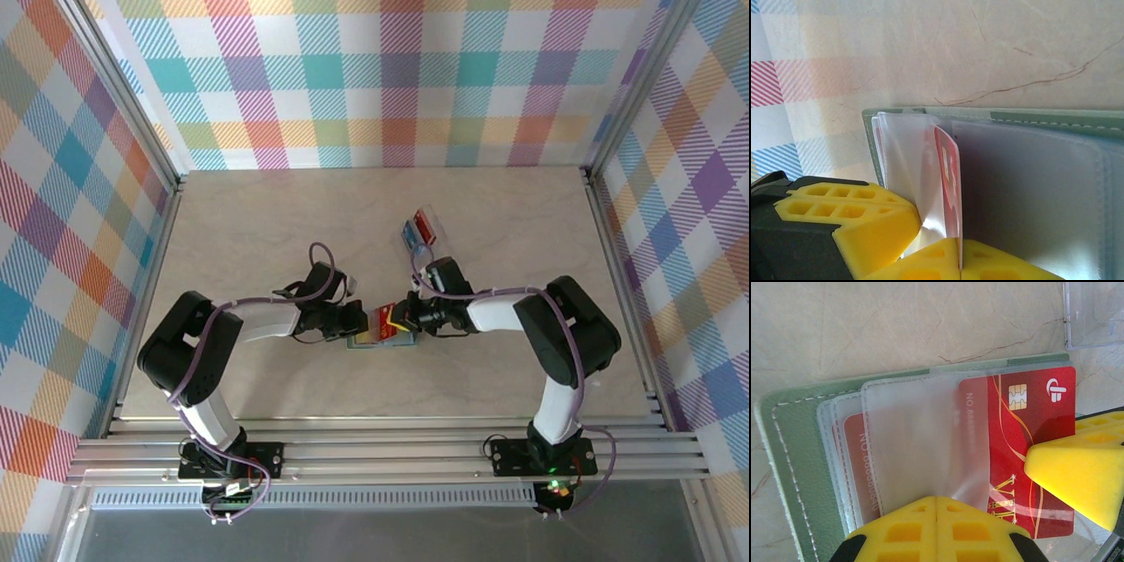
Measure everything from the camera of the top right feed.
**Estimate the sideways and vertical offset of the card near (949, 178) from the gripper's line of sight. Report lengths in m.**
left 0.004 / up 0.018

